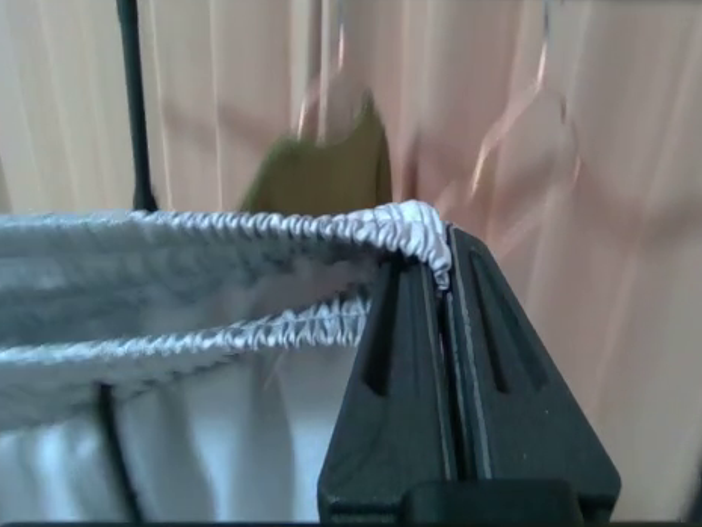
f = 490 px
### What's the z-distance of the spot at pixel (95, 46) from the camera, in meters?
0.838m

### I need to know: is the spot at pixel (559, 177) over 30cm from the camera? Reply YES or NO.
YES

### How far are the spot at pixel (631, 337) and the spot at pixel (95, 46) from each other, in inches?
36.4in

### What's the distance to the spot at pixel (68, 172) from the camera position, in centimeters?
100.5cm

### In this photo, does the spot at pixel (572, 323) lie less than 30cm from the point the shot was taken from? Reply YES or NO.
NO

